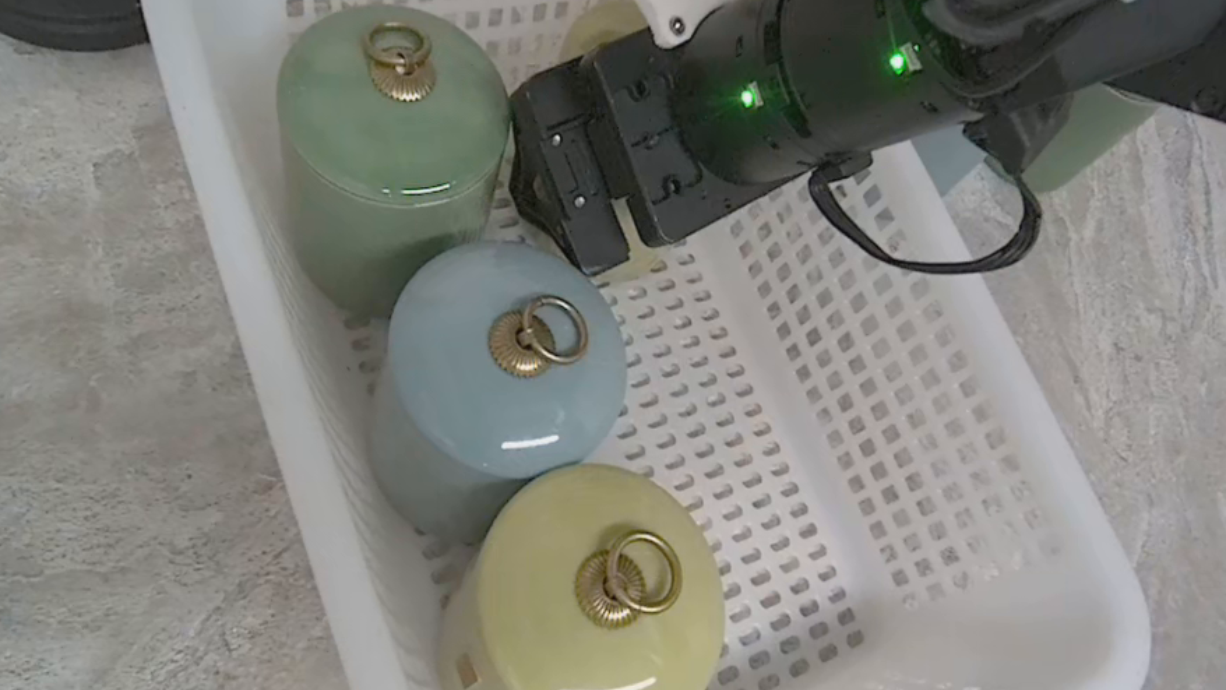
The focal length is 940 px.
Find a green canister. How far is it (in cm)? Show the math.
Location: (388, 95)
Endpoints: (284, 170), (504, 148)
Size in pixels = √((504 − 284)² + (170 − 148)²) = 221 px
Actual size ≈ 7.6 cm
Distance from the camera = focal length × actual size / size in pixels = 940 × 7.6 / 221 = 32.3 cm
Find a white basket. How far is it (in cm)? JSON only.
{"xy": [835, 409], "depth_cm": 42.2}
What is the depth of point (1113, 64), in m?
0.211
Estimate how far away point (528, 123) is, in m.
0.338
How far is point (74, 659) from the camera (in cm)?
31.2
